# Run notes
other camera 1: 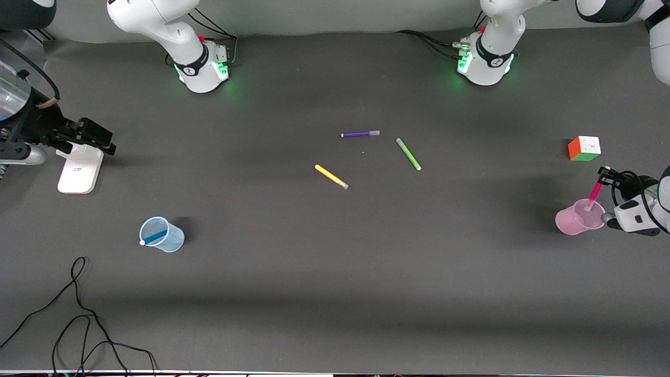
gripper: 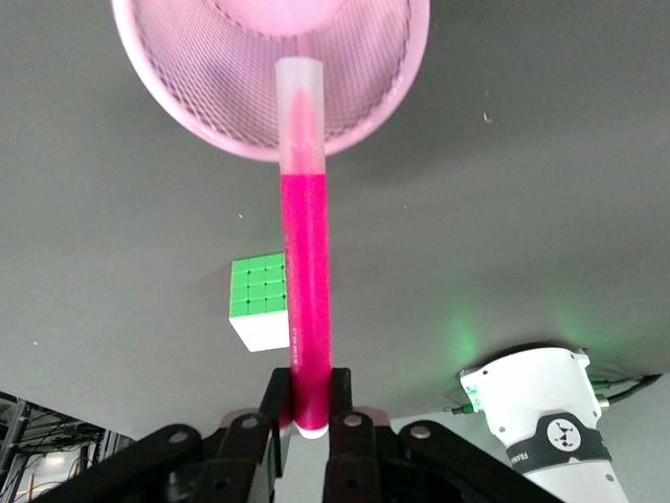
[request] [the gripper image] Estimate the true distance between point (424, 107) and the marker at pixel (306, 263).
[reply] About 164 mm.
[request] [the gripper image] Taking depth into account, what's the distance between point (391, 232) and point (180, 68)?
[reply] About 231 mm.
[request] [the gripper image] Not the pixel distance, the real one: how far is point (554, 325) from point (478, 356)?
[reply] About 110 mm.
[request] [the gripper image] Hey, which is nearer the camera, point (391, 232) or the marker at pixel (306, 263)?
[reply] The marker at pixel (306, 263).
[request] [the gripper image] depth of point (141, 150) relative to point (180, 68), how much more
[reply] About 117 mm.
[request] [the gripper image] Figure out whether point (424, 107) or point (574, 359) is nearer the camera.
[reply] Point (424, 107).
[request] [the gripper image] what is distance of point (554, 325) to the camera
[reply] About 518 mm.
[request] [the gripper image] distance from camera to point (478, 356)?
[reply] About 575 mm.
